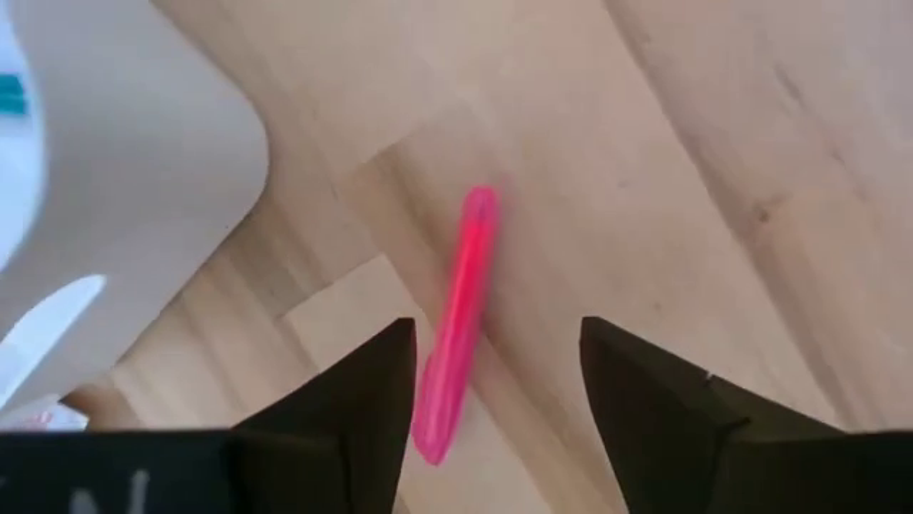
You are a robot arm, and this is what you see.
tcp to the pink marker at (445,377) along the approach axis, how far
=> Approx. 1.0 in.
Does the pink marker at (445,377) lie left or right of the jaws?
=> I'm going with left.
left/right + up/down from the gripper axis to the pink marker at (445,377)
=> Move 0.6 in to the left and 1.1 in down.
